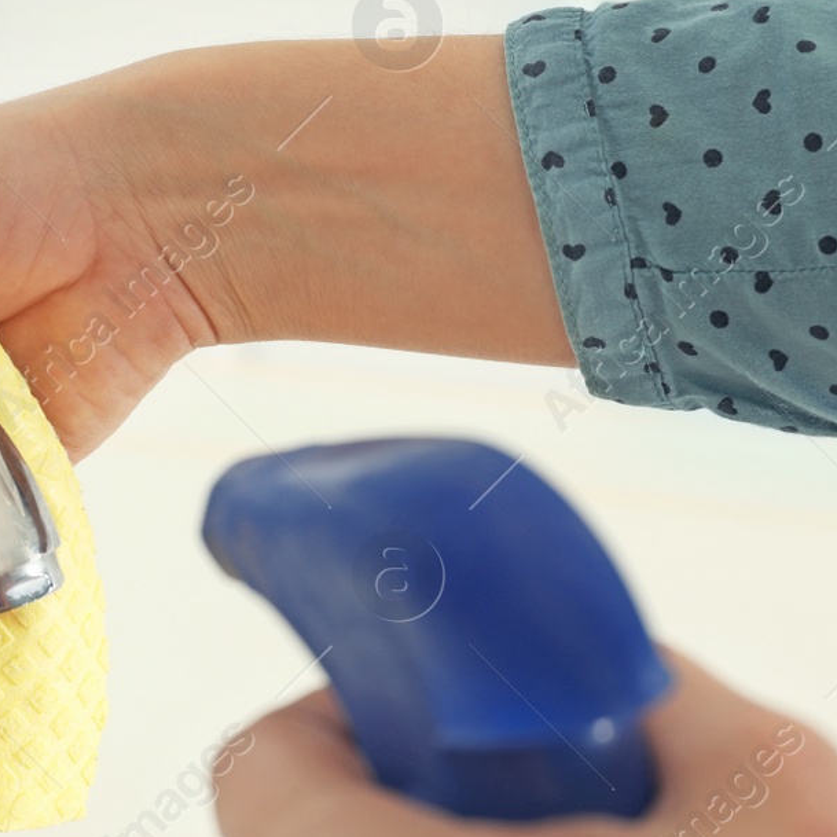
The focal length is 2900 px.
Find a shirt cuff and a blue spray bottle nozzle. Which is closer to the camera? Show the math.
Shirt cuff: at (582, 209), depth ≈ 73.1 cm
Blue spray bottle nozzle: at (452, 620), depth ≈ 52.6 cm
Compare the depths: 52.6 < 73.1
Answer: blue spray bottle nozzle
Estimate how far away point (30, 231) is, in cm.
81.6
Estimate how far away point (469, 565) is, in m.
0.550
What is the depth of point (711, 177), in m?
0.711
